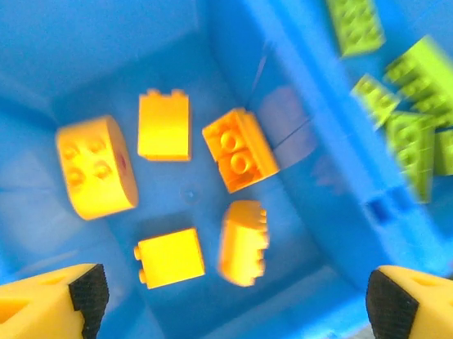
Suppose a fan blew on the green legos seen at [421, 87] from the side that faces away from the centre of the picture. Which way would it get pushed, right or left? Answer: left
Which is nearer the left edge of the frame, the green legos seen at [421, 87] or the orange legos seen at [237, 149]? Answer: the orange legos
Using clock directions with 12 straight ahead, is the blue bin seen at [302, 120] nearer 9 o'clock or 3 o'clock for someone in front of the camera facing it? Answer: 9 o'clock
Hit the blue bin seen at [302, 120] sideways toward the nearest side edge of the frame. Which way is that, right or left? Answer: right
